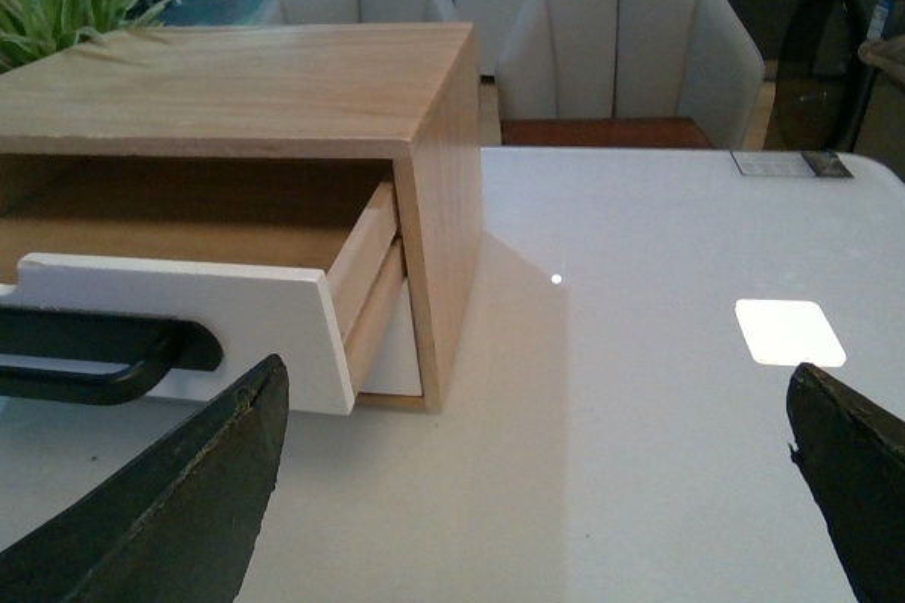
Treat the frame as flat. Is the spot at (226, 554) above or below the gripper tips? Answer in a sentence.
The spot at (226, 554) appears below the gripper tips in the frame.
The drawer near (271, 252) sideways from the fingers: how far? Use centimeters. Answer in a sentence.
For the fingers to line up with the drawer near (271, 252), the hand should shift 14.9 cm to the left.
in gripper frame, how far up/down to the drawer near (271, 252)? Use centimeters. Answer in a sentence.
The gripper's vertical error to the drawer near (271, 252), expressed in its own frame, is 13.1 cm down.
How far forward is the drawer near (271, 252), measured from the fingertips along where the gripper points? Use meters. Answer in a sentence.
The axial distance from the jaws to the drawer near (271, 252) is 0.261 m.
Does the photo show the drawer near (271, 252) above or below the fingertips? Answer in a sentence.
The drawer near (271, 252) appears above the fingertips in the photo.
